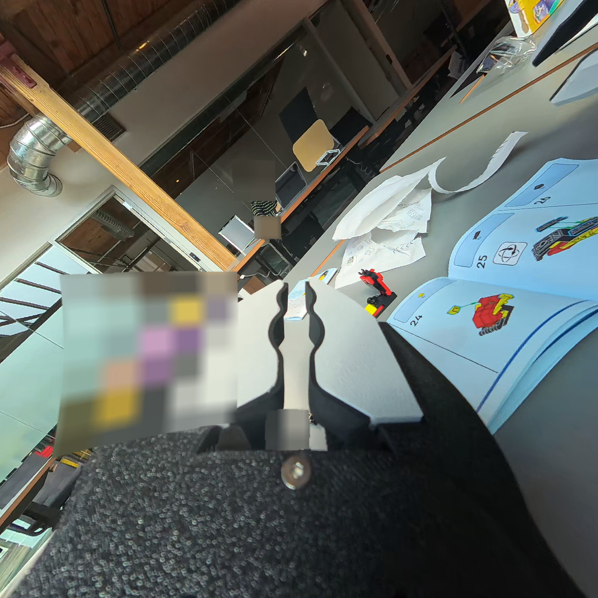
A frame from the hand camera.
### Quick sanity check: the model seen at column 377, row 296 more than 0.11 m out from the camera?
Yes

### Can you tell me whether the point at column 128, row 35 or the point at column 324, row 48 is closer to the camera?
The point at column 128, row 35

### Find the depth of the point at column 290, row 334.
0.37 m

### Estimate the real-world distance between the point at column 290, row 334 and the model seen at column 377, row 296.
0.16 m

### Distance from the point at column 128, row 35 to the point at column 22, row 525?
5.24 m

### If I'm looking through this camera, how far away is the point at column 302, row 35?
4.02 m

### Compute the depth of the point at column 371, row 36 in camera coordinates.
4.40 m

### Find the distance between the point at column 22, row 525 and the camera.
2.10 m

